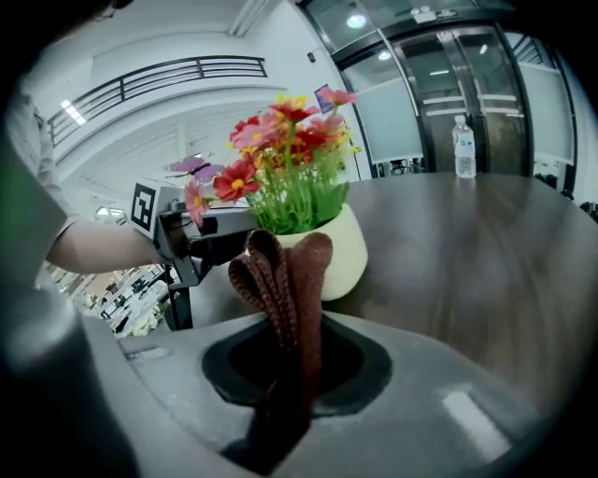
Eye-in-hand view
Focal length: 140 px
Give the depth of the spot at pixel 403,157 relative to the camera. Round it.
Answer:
1.7 m from the camera.
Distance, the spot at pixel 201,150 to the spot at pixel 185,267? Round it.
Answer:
approx 4.3 m
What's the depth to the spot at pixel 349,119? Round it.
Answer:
Depth: 1.7 m.
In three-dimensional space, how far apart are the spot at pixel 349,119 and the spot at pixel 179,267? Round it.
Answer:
2.6 m
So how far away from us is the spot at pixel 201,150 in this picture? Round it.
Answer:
Maybe 2.9 m.
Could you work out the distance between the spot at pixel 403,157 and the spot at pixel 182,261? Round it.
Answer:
roughly 2.7 m
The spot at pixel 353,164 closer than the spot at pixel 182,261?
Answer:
no
